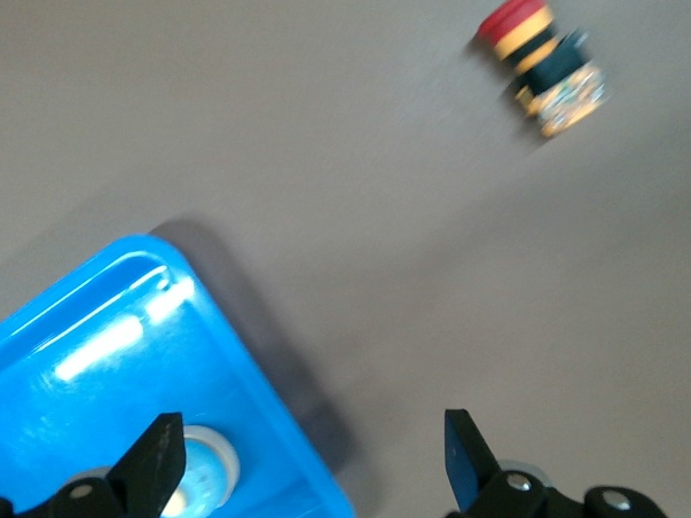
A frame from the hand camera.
### Please verify whether the lens is less than 10 cm from pixel column 340, row 373.
Options: No | Yes
No

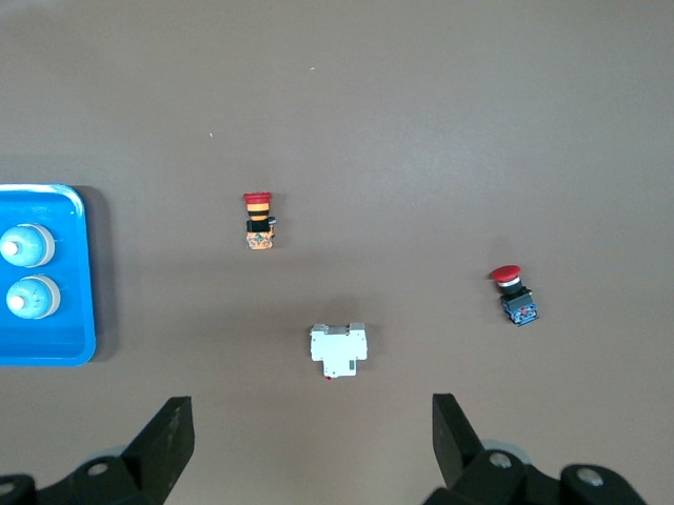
### Please verify whether the lens is less than 40 cm from pixel column 3, row 178.
Options: No | Yes
No

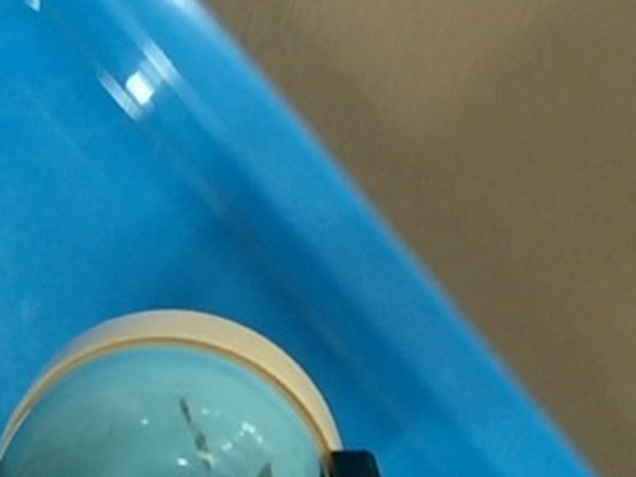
### Please verify whether the lens is less than 40 cm from pixel column 50, row 174.
Options: No | Yes
Yes

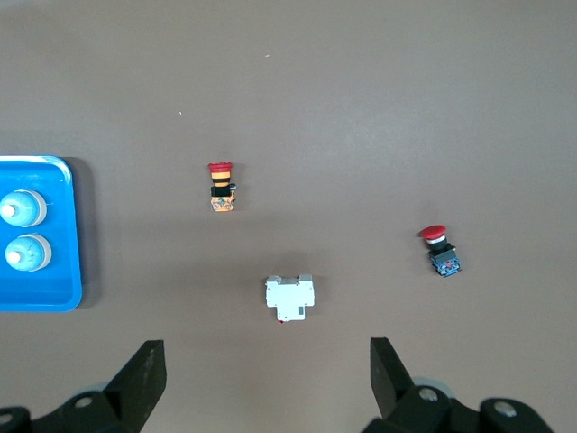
### Please verify whether the lens is less than 100 cm from pixel column 23, row 188.
Options: No | Yes
Yes

